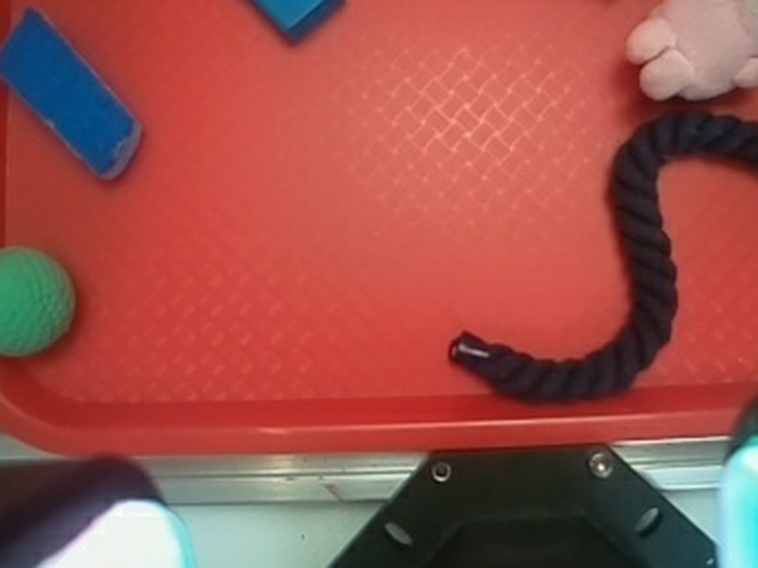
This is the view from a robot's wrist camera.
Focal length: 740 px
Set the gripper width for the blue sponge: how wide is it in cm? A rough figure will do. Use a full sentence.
The blue sponge measures 3 centimeters across.
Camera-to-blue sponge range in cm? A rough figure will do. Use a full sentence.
The z-distance from the camera to the blue sponge is 28 centimeters.
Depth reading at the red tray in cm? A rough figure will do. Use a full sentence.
In camera coordinates, the red tray has a depth of 28 centimeters.
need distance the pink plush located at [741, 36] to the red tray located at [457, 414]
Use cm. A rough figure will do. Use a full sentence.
The straight-line distance between the pink plush and the red tray is 18 centimeters.
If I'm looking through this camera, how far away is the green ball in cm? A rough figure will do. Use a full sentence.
The depth of the green ball is 27 centimeters.
